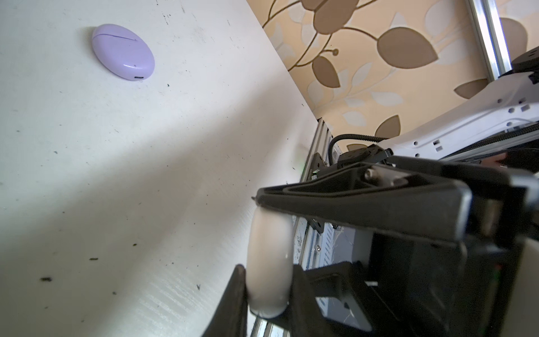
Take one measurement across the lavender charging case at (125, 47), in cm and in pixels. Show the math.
Physical size ≈ 4.5 cm
Edge pixels: (109, 69), (136, 34)
Size in pixels = √((136 − 109)² + (69 − 34)²) = 44 px
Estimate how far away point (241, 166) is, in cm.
27.1
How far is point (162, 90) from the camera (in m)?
0.216
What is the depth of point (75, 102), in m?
0.152
